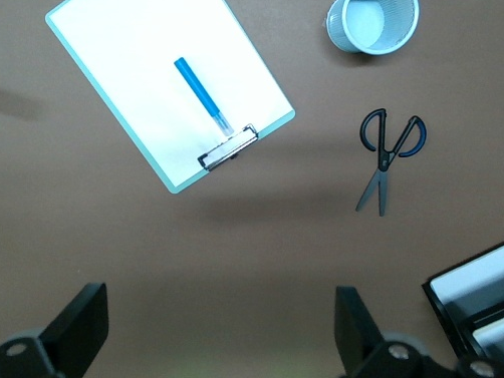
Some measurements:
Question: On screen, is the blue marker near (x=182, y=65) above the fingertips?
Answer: Yes.

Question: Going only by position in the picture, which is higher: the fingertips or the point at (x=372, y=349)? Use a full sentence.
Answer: In the picture, the fingertips appear higher than the point at (x=372, y=349).

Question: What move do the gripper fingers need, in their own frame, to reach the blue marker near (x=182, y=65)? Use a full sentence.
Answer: Along the gripper's own axes, the blue marker is offset from the fingertips by 8.0 centimetres left, 13.9 centimetres up and 39.2 centimetres forward.

